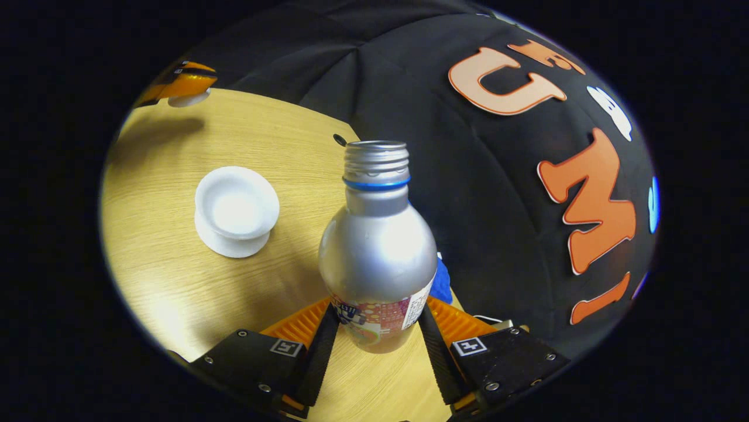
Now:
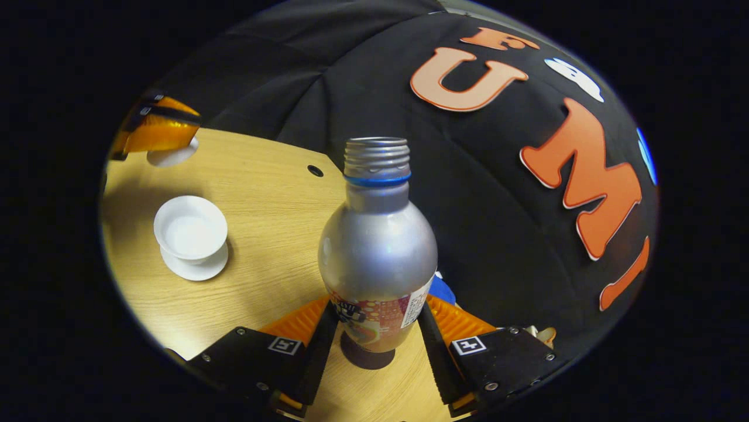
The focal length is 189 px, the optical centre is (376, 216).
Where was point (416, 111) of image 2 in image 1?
[449, 101]
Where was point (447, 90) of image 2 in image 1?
[485, 90]
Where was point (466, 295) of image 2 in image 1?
[460, 277]
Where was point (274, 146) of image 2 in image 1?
[299, 112]
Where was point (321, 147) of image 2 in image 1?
[345, 117]
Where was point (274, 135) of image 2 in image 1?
[298, 100]
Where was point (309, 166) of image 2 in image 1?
[334, 135]
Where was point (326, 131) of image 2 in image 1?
[353, 103]
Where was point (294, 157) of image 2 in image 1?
[320, 125]
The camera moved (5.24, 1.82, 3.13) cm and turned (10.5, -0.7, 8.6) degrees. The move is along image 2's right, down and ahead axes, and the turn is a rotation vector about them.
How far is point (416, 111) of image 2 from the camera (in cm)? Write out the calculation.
Same point in image 1: (449, 101)
Lens distortion: too large to triangulate
Depth by eye ≈ 44.9 cm
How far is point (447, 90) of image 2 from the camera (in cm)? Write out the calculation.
Same point in image 1: (485, 90)
Lens distortion: too large to triangulate
Depth by eye ≈ 38.0 cm
